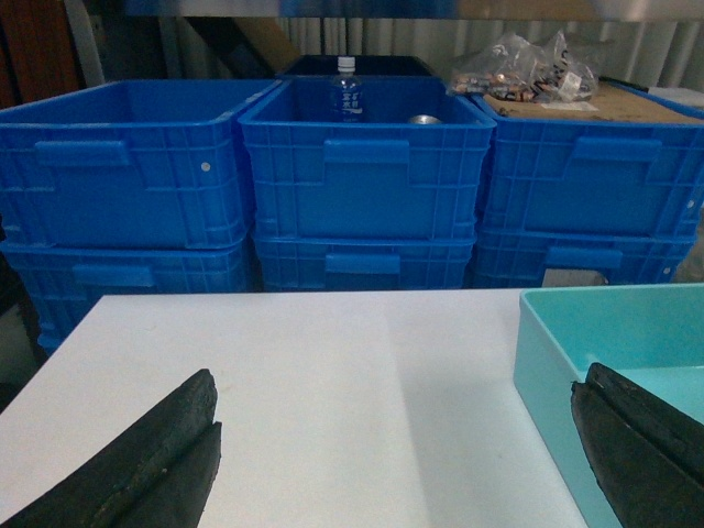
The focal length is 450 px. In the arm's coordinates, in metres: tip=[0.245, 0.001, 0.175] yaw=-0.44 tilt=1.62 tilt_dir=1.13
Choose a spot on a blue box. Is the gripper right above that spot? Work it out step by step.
Blue box: at (539, 352)
Spot straight below the gripper: below the image
Error right in the image ≈ 0.139 m
Error up in the image ≈ 0.220 m
Image right, in the arm's axes = (cos(yaw), sin(yaw)) = (cos(-0.44), sin(-0.44)) = (0.905, -0.426)
Image up, in the arm's axes = (-sin(yaw), cos(yaw)) = (0.426, 0.905)
Move = error right × image right + error up × image up = 0.139 × (0.905, -0.426) + 0.220 × (0.426, 0.905) = (0.220, 0.140) m
Goal = tip + move = (0.245, 0.001) + (0.220, 0.140) = (0.465, 0.141) m
Distance to move = √(0.220² + 0.140²) = 0.261 m
Lined up (within 0.02 m)? 0.261 ≥ 0.02, so no
